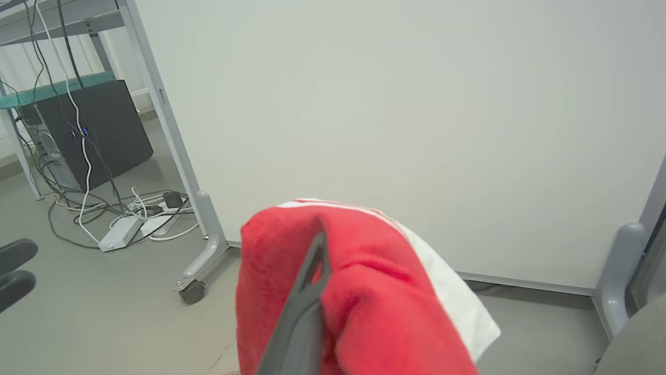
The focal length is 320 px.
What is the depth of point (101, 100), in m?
1.68
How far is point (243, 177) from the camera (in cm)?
80.1
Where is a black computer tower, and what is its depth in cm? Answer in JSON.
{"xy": [112, 132], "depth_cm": 177.1}
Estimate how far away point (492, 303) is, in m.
0.74
